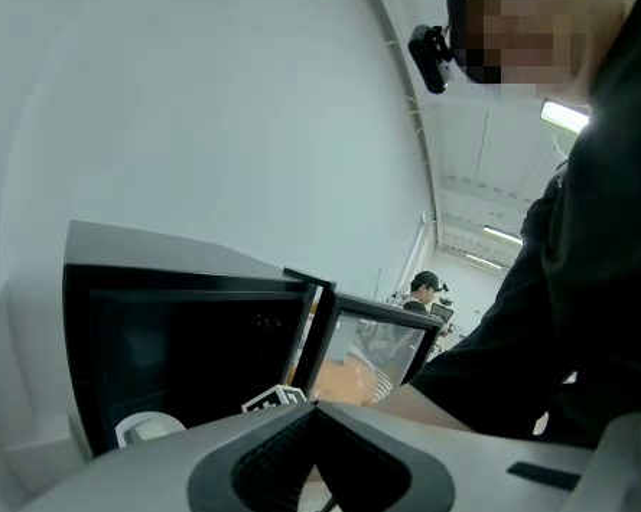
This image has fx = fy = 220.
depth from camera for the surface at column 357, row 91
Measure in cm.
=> 123.1
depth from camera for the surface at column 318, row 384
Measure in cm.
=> 42.7
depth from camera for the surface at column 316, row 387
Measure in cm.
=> 42.7
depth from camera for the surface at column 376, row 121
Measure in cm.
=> 151.5
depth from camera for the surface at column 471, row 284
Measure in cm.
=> 458.5
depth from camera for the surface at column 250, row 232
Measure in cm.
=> 91.1
